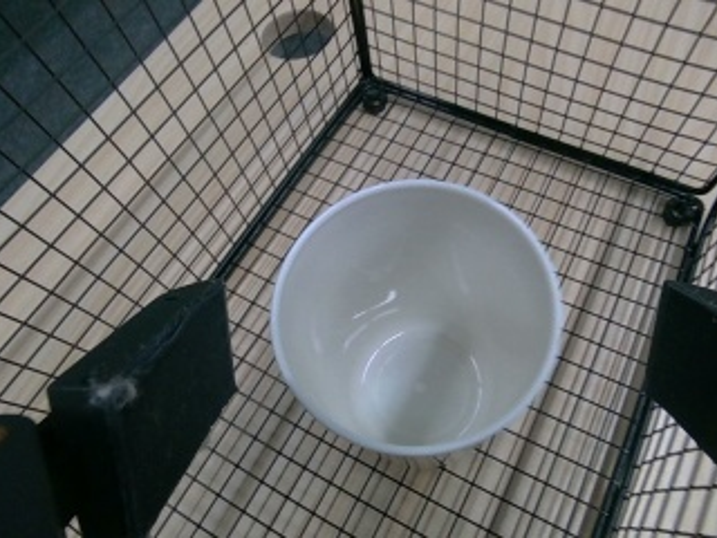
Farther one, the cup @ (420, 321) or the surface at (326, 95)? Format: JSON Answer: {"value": "surface at (326, 95)"}
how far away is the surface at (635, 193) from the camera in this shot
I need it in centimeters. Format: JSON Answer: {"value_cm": 24.6}
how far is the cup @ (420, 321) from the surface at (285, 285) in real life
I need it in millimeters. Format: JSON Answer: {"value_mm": 103}
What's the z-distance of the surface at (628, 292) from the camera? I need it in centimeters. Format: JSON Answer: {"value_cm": 22.4}
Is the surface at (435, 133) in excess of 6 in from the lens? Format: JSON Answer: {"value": true}
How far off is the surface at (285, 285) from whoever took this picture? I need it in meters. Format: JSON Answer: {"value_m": 0.128}
